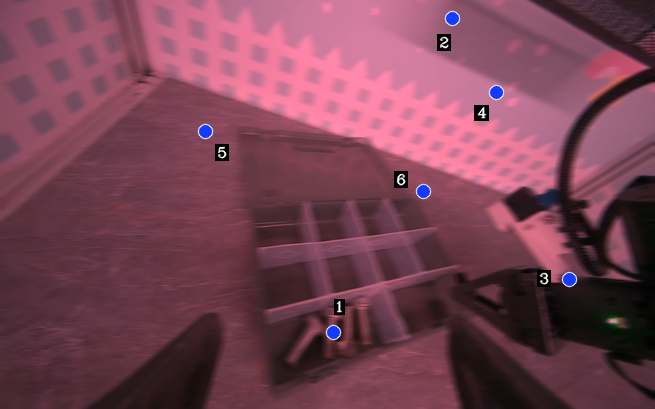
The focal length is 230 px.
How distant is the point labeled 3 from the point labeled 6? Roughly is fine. 34 cm
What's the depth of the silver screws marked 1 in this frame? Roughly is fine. 27 cm
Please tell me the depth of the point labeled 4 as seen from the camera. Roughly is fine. 52 cm
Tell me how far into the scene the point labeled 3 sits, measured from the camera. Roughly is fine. 22 cm
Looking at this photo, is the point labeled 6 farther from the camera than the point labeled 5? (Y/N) Y
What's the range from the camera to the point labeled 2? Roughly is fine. 43 cm
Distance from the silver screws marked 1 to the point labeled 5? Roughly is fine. 38 cm
